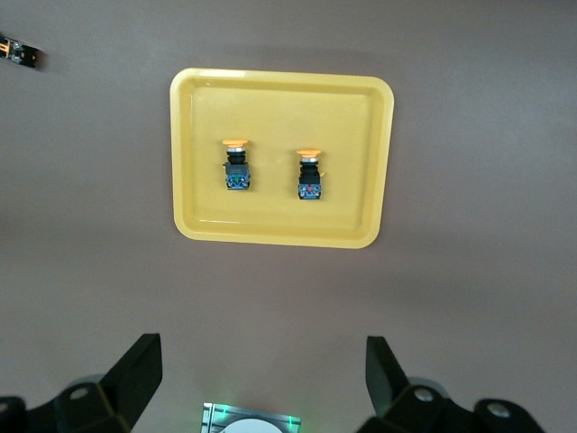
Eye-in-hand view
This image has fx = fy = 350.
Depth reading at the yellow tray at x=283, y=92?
54.2 cm
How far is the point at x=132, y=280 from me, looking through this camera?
62.9 cm
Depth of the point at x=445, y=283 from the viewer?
61.1 cm
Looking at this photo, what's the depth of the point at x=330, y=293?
62.3 cm
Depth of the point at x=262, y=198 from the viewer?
58.5 cm
